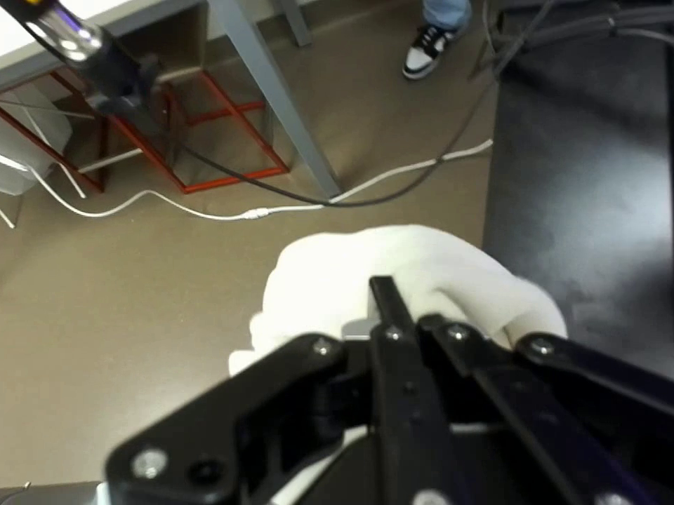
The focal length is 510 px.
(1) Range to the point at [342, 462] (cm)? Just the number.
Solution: 8.9
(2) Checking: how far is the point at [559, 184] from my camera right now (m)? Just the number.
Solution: 0.456
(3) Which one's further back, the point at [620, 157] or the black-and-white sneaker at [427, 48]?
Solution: black-and-white sneaker at [427, 48]
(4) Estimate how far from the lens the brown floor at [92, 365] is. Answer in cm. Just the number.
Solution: 171.8
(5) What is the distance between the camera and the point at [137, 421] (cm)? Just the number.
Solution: 159.9
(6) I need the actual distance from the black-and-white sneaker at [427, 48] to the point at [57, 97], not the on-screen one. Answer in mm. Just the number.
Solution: 1481
